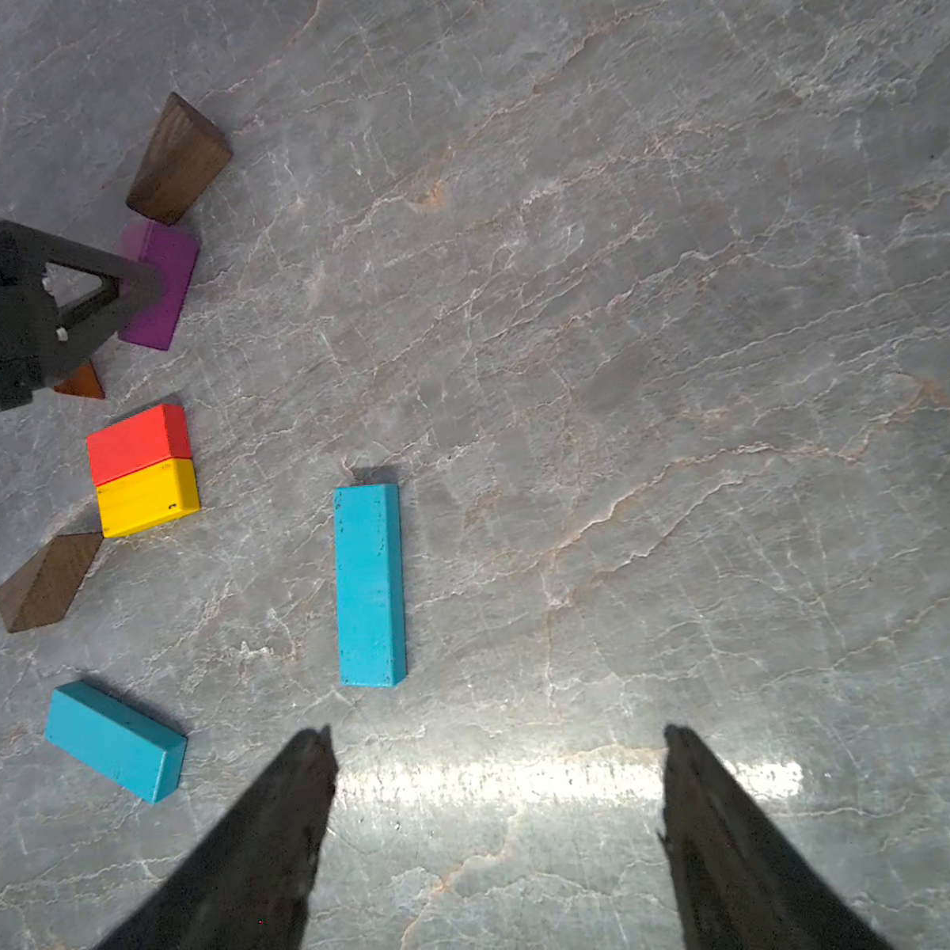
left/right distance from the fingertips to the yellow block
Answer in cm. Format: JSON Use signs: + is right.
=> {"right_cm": -19.0}
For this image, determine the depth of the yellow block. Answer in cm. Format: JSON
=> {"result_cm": 29.8}
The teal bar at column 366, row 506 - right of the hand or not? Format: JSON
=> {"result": false}
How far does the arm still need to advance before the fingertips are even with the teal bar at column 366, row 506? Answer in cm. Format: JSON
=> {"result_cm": 16.2}
